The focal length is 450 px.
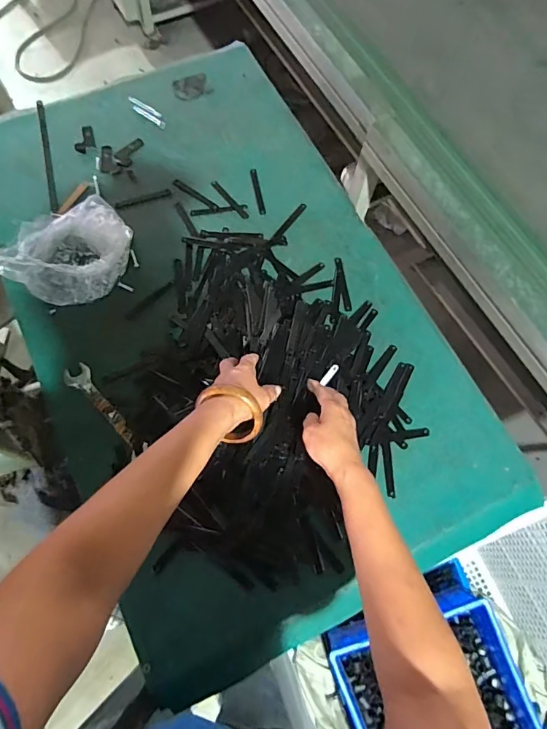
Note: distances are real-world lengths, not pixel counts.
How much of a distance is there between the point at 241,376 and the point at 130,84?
75.3 cm

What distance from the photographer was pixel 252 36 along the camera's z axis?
216.7 cm

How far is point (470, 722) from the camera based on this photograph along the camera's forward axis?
0.34m

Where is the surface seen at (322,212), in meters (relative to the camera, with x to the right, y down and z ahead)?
(0.086, -0.272, 0.825)

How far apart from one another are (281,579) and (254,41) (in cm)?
240.4

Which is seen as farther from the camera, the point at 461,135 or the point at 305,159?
the point at 461,135

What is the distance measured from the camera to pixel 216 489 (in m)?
0.63

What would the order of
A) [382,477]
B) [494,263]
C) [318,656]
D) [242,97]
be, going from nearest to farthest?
[382,477] → [494,263] → [242,97] → [318,656]

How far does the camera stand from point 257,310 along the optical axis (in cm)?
73.2

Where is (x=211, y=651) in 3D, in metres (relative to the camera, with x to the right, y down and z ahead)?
(-0.080, 0.367, 0.565)

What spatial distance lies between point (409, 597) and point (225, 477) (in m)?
0.30

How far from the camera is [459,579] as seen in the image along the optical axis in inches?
44.60

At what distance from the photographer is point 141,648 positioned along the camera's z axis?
1.845 ft

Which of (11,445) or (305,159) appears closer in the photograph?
(305,159)

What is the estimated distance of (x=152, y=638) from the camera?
1.862 ft

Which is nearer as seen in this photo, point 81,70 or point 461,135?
point 461,135

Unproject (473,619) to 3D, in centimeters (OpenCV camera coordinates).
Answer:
(46.3, 59.1, 103.6)

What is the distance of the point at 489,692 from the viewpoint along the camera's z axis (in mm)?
1002

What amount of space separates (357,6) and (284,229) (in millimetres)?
650

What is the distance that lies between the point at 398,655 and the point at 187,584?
31.3cm

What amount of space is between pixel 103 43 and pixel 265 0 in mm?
1525

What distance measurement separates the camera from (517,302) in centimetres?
76.1

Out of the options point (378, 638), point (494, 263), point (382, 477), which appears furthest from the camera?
point (494, 263)
